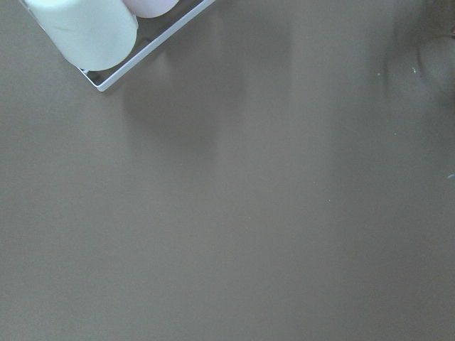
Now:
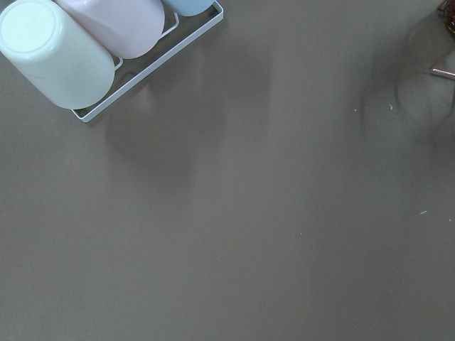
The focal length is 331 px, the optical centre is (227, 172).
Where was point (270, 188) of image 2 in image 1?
[295, 155]
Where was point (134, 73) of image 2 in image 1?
[149, 39]
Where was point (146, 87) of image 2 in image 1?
[163, 53]
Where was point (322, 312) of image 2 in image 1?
[352, 278]
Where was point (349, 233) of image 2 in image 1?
[377, 198]
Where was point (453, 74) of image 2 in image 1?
out of view
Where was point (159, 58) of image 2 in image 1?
[176, 23]
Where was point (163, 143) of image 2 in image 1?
[183, 111]
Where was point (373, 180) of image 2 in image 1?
[399, 144]
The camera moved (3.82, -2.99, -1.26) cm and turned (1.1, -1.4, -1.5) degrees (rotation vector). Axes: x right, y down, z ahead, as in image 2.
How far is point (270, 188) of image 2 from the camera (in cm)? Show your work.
Match in image 1: (295, 155)
Lens distortion: small
Corrected for the turn = (295, 155) rotated by (-1.1, 1.4, 1.5) degrees = (304, 163)
Shift in x = 304 - 270 = 34 px
Pixels from centre = 304 - 227 = 77 px
Depth = (focal length * move right - pixels from centre * move ahead) / shift = (331 * 3.82 - 77 * (-1.26)) / 34 = (1264.42 - (-97.02)) / 34 = 1361.44 / 34 = 40.0 cm
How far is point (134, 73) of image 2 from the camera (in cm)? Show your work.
Match in image 1: (149, 39)
Lens distortion: small
Corrected for the turn = (149, 39) rotated by (-1.1, 1.4, 1.5) degrees = (161, 45)
Shift in y = 45 - 73 = -28 px
Pixels from centre = 45 - 172 = -127 px
Depth = (focal length * move down - pixels from centre * move ahead) / shift = (331 * (-2.99) - (-127) * (-1.26)) / (-28) = (-989.69 - 160.02) / (-28) = -1149.71 / (-28) = 41.1 cm
